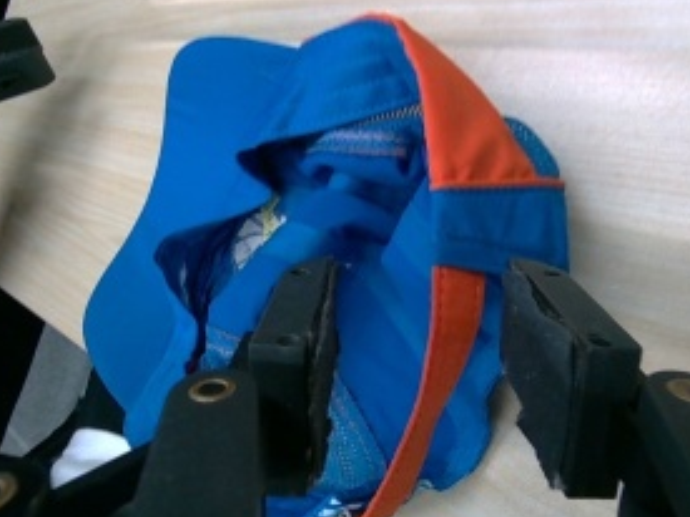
At which pixel can you see the cap, and how far away, in centimetres? Answer: [370, 217], 19 centimetres
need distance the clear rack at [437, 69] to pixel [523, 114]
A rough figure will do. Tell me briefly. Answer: This photo doesn't show any clear rack.
